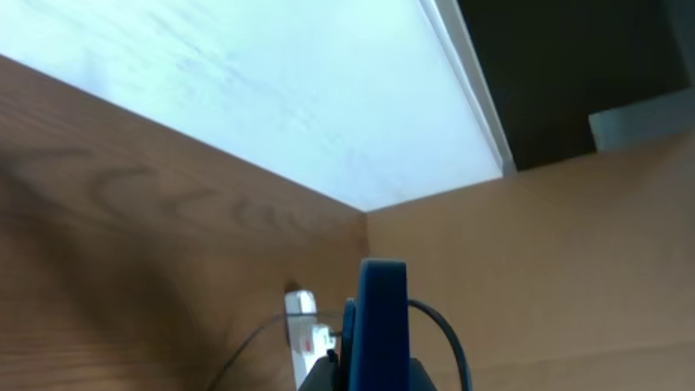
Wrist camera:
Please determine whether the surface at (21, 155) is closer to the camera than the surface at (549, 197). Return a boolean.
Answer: True
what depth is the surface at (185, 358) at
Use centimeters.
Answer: 56.4 centimeters
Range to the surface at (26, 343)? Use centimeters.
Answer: 40.6 centimeters
